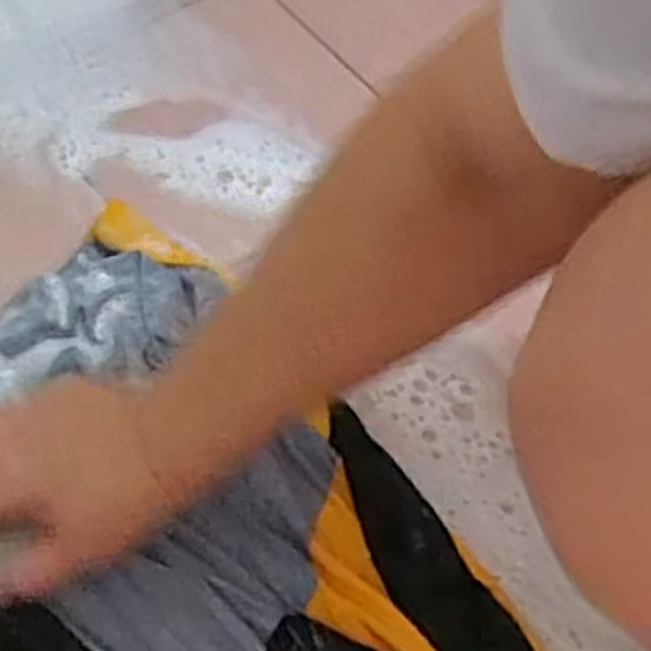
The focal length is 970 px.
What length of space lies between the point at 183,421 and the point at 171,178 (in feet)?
0.783

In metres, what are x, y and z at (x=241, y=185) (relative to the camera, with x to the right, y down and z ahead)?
(-0.054, -0.089, 0.625)

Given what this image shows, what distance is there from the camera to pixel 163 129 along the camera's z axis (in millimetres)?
645

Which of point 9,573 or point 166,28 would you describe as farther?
point 166,28

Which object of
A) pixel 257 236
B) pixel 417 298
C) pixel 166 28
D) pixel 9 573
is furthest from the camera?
pixel 166 28

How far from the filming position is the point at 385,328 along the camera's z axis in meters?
0.380

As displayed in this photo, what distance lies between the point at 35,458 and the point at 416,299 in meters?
0.199

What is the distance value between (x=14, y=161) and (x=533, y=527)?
39.0 centimetres

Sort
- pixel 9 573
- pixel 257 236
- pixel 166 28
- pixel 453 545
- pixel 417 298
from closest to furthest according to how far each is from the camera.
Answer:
1. pixel 417 298
2. pixel 9 573
3. pixel 453 545
4. pixel 257 236
5. pixel 166 28

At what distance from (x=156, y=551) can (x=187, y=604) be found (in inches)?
1.24

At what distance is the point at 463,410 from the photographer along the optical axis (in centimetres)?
55.6

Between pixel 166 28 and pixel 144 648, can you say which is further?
pixel 166 28

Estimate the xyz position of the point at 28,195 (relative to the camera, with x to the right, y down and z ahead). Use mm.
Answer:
(-187, -81, 603)

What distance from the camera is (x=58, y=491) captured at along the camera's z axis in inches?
17.42

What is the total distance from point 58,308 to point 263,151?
18.1 cm

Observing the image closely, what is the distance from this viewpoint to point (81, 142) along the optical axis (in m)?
0.625

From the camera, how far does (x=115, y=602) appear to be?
0.478m

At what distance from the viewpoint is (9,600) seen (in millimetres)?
460

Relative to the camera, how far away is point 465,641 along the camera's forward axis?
484mm

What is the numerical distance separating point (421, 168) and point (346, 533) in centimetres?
23.7

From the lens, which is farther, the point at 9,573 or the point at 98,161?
the point at 98,161

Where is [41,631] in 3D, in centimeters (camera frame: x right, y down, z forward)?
(-14.0, 15.1, 46.7)

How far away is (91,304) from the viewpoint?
0.551 m
